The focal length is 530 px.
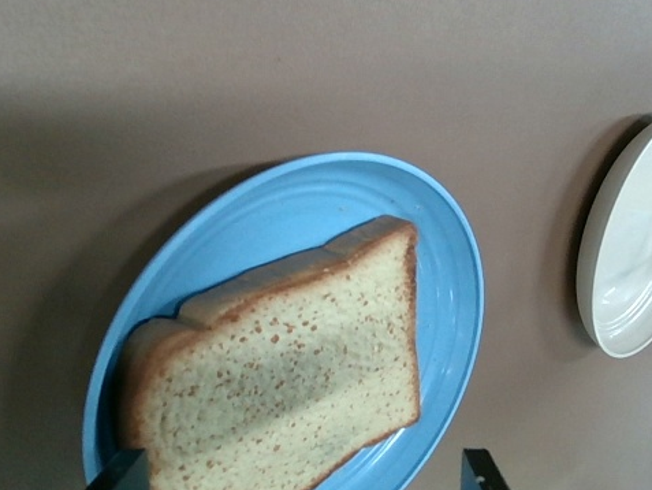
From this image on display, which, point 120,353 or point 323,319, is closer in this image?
point 120,353

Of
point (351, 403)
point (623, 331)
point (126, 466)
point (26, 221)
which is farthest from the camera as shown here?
point (623, 331)

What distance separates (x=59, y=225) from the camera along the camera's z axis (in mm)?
175

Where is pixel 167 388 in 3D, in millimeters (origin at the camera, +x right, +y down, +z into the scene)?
(-56, 51, 188)

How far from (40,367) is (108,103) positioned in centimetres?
9.3

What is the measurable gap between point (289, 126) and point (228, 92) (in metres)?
0.029

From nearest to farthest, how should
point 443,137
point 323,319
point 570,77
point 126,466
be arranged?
1. point 126,466
2. point 323,319
3. point 443,137
4. point 570,77

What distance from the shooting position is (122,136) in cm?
17.9

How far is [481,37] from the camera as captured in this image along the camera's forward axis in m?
0.264

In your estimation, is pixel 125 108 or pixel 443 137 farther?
pixel 443 137

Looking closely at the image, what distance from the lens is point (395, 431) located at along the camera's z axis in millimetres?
270

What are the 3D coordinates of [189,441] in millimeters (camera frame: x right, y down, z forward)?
(-52, 74, 199)

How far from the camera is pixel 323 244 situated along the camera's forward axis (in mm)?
236

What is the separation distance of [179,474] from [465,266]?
0.550ft

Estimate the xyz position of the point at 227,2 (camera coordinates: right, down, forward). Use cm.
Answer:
(-3.4, -8.5, 18.7)

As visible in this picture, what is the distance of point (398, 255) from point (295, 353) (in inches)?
2.51

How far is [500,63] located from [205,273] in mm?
188

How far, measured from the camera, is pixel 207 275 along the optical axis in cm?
20.8

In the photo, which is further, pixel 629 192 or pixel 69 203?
pixel 629 192

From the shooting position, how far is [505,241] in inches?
12.79

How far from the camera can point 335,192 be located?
228 mm

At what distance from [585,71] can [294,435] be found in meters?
0.275

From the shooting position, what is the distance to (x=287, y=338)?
8.37 inches
